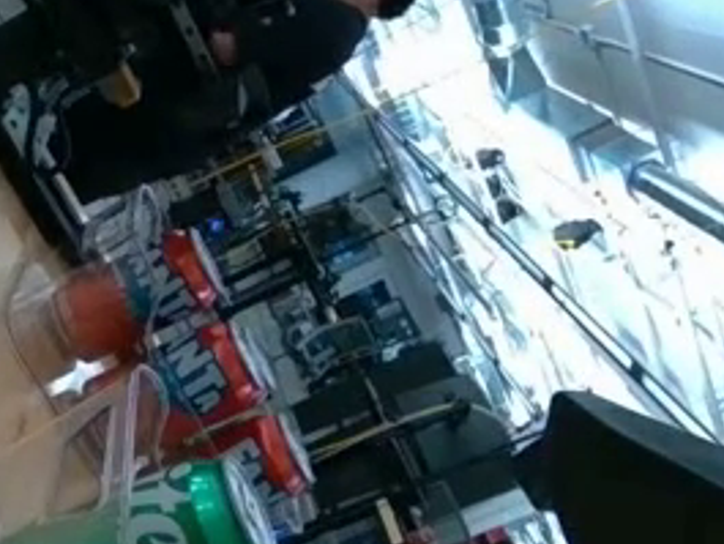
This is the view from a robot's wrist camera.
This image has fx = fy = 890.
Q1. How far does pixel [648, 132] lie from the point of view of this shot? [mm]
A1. 4984

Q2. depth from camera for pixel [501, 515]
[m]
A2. 3.388

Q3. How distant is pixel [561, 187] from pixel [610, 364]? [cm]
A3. 97.9

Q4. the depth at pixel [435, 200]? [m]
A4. 5.114

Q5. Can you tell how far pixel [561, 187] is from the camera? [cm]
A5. 516.6

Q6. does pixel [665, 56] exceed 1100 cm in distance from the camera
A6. Nope

